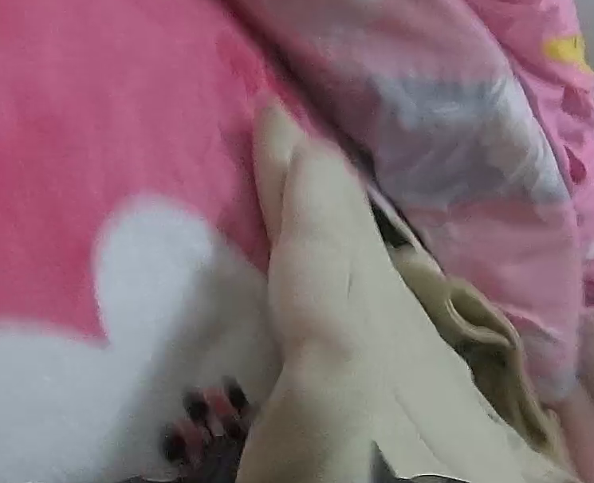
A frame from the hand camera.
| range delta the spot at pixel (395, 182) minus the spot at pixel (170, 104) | 29.5 cm |
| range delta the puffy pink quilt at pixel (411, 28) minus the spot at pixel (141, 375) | 32.8 cm |
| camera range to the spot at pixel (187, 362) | 16.2 cm |
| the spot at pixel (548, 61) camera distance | 56.7 cm |
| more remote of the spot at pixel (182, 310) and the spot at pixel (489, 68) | the spot at pixel (489, 68) |
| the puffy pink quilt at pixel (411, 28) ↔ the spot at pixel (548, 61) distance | 19.2 cm |
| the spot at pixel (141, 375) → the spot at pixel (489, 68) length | 46.5 cm |
